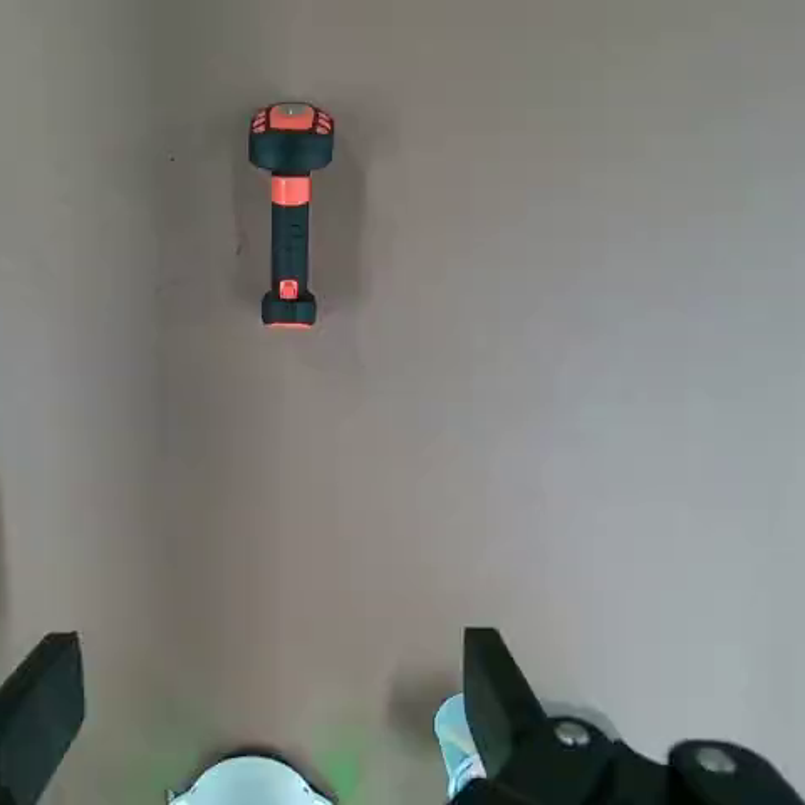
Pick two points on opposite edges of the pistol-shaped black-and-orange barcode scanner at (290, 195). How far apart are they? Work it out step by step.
True size ≈ 18.4 cm
Edge pixels: (290, 103), (290, 326)
Apparent size = 326 − 103 = 223 px
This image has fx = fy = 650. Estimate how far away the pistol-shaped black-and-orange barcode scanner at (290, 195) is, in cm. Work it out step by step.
Distance from the camera = focal length × true size / apparent size = 650 × 18.4 / 223 = 53.6 cm
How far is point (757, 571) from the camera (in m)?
0.686
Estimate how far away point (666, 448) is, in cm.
65.4
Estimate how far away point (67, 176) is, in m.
0.590
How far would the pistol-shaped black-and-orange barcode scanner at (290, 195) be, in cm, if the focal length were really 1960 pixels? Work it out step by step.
Distance from the camera = focal length × true size / apparent size = 1960 × 18.4 / 223 = 161.7 cm
